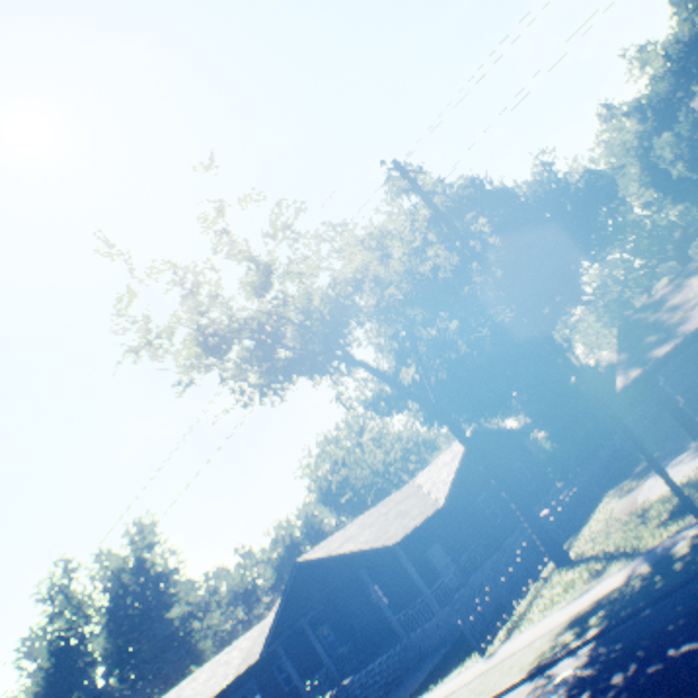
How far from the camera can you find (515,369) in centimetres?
5558

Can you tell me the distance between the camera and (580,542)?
2524 cm

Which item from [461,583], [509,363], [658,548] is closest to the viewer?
[658,548]

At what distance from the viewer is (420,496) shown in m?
35.2

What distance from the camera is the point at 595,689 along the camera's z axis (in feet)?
41.7

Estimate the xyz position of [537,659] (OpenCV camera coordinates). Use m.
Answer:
(4.89, 7.65, 16.66)

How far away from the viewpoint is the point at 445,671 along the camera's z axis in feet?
79.3

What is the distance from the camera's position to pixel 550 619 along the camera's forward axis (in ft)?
62.1

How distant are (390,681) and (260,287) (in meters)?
18.1

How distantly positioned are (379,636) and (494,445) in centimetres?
1214

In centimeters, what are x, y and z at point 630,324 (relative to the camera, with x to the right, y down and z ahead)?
(1396, -125, 2933)

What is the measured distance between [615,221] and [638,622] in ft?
161

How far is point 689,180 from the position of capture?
181 ft

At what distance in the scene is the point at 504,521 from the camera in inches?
1363

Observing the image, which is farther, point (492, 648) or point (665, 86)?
point (665, 86)

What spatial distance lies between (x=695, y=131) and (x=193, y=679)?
60.5 meters

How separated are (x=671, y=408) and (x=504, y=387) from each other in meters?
27.6

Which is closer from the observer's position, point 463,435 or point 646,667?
point 646,667

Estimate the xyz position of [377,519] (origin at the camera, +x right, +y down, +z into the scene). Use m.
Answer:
(1.77, 8.43, 33.86)

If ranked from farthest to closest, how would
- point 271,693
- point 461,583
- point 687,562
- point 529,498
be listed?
1. point 271,693
2. point 529,498
3. point 461,583
4. point 687,562

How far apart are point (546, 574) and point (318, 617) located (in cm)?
1876

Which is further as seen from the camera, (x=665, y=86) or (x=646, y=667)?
(x=665, y=86)

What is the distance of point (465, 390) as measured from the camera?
162ft
